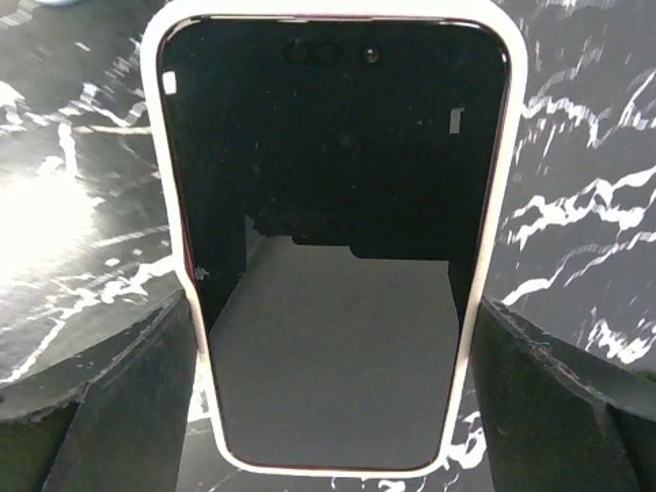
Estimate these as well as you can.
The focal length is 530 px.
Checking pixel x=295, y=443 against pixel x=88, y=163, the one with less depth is pixel x=295, y=443.
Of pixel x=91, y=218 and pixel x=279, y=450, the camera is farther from pixel x=91, y=218.
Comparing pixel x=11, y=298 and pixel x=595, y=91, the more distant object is pixel x=595, y=91.
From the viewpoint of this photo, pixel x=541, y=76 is 317 mm away.
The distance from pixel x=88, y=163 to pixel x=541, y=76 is 259 mm.
